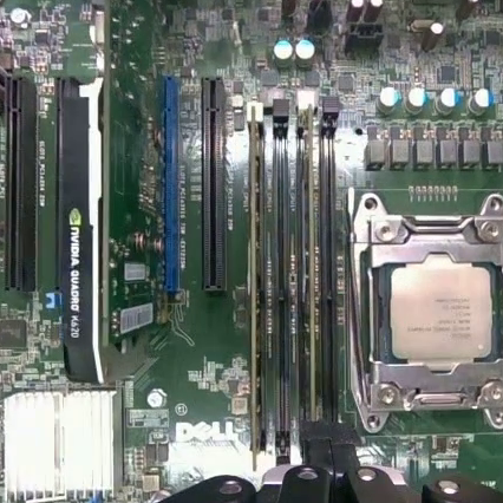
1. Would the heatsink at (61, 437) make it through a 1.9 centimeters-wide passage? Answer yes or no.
no
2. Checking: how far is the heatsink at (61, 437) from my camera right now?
That's 187 millimeters.
